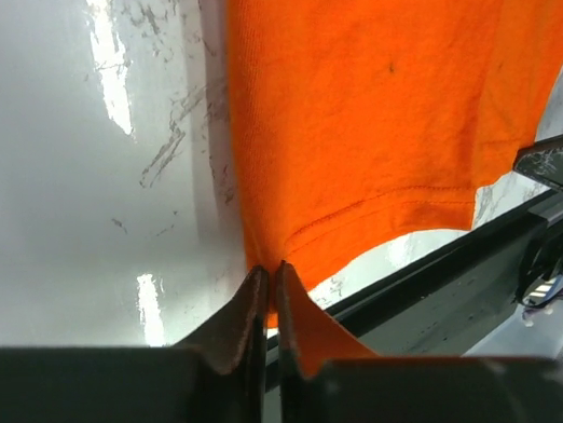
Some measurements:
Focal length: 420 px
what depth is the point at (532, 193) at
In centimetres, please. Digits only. 31.3
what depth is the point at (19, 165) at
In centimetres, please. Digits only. 9.5
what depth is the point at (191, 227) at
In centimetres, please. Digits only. 13.3
